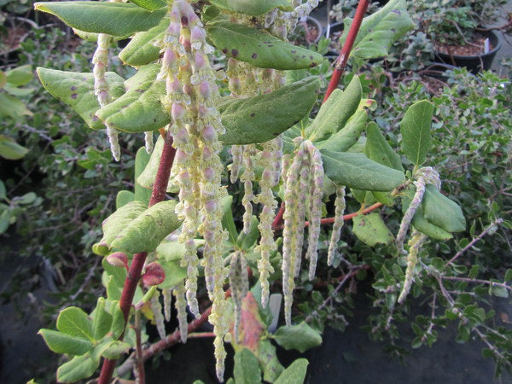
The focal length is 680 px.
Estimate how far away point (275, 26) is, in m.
0.394
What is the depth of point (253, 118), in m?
0.390
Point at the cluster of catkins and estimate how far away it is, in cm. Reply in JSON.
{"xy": [264, 159], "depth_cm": 43.2}
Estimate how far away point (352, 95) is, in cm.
49.1
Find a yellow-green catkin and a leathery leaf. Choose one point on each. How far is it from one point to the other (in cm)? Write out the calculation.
Yellow-green catkin: pixel (292, 226), depth ≈ 46.3 cm
Leathery leaf: pixel (259, 48), depth ≈ 36.7 cm
Offset in the image plane ≈ 10.4 cm
Depth offset = 46.3 - 36.7 = 9.6 cm
Total distance = √(offset in the image plane² + depth offset²) = √(10.4² + 9.6²) = 14.2 cm
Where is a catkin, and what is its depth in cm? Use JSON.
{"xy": [314, 206], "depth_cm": 44.6}
